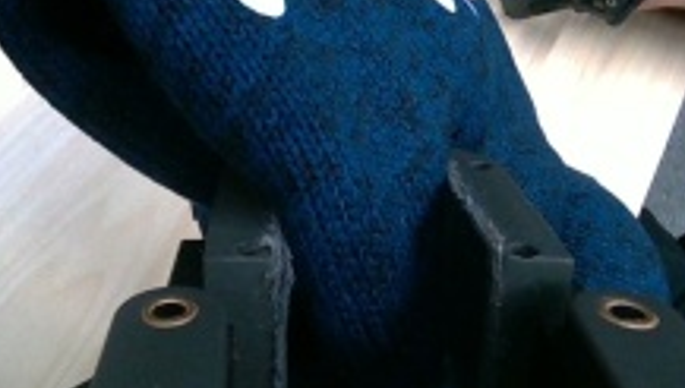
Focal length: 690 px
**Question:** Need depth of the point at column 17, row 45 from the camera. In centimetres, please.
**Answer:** Around 9.3 cm.

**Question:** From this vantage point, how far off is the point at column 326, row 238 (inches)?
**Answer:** Its depth is about 3.4 in.

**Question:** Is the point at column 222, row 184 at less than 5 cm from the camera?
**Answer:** no

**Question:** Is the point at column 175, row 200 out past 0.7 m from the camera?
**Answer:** no

